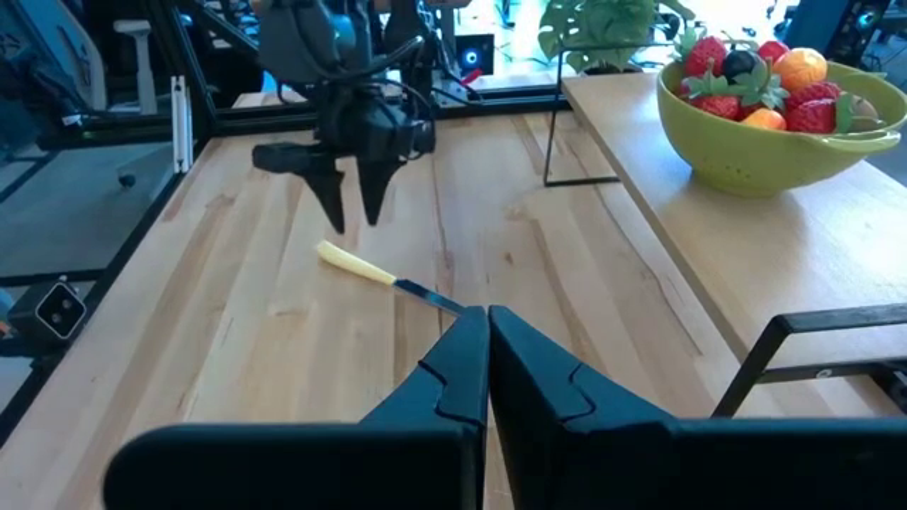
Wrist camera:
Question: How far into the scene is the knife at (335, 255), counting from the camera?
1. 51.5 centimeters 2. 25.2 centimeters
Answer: 1

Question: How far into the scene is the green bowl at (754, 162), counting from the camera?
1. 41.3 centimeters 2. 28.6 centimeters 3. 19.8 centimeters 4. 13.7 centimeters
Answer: 2

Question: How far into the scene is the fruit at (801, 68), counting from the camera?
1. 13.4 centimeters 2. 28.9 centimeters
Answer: 2

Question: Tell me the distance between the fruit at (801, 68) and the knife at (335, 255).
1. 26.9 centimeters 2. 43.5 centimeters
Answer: 2

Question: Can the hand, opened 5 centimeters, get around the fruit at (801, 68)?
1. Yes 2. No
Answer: 1

